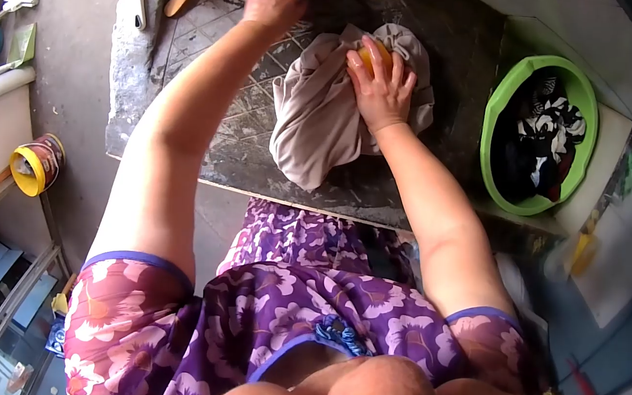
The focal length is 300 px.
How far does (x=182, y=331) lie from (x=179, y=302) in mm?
30

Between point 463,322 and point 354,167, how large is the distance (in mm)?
372

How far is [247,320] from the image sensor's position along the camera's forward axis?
0.225 m

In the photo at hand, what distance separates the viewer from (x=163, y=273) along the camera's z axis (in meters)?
0.194

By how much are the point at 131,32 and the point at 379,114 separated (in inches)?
18.40

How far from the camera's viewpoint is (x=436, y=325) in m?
0.226

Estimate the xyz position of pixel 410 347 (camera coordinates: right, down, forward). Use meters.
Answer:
(0.077, 0.120, 0.211)

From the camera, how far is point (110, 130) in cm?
50.4

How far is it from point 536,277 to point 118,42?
4.092 feet

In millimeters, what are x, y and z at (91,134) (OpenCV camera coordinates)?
(-1340, -367, 1400)

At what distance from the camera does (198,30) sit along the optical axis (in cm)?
43.9

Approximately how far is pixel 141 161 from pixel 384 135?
34.0cm

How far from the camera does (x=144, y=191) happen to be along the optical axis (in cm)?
22.5

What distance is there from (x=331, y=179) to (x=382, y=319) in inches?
13.78

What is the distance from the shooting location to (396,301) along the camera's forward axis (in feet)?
0.861

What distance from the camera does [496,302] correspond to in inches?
9.11

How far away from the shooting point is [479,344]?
0.638 ft

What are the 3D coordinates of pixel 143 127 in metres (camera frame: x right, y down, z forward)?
(-0.175, -0.070, 0.265)
